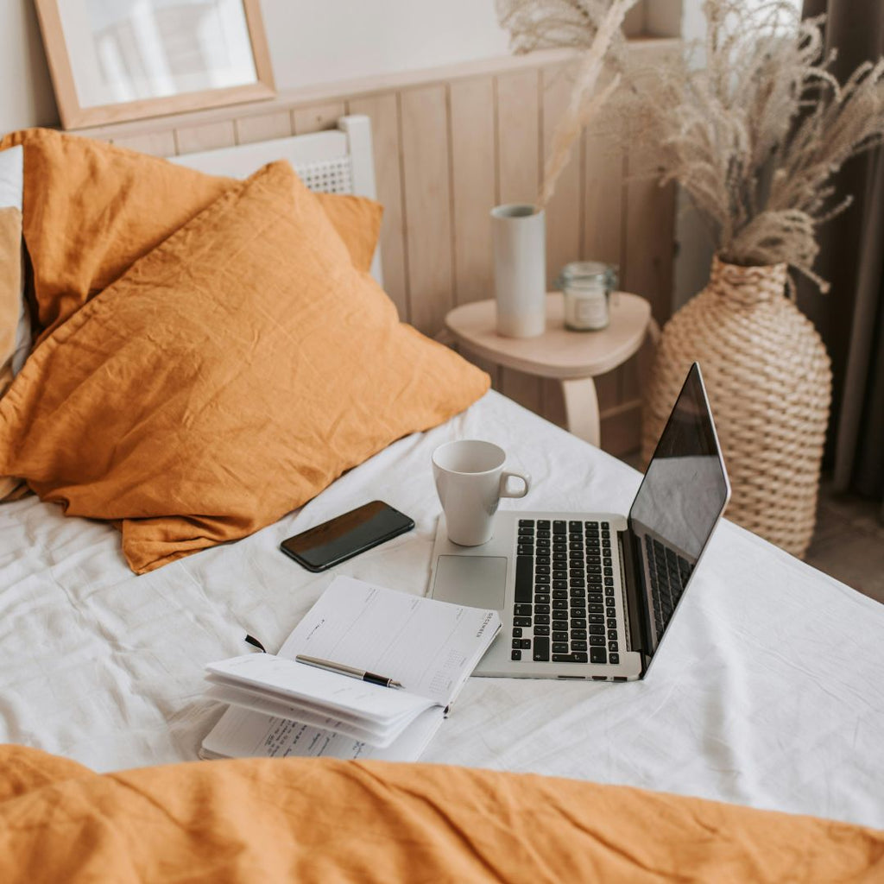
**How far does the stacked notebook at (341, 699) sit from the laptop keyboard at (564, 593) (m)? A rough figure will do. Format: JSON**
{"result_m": 0.4}

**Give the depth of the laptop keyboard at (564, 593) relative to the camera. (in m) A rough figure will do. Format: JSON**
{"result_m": 1.8}

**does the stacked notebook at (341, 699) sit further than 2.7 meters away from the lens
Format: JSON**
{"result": false}

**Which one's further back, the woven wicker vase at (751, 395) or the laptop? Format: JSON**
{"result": "woven wicker vase"}

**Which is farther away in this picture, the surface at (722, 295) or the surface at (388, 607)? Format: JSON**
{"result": "surface at (722, 295)"}

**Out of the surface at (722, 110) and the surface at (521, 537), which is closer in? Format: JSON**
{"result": "surface at (521, 537)"}

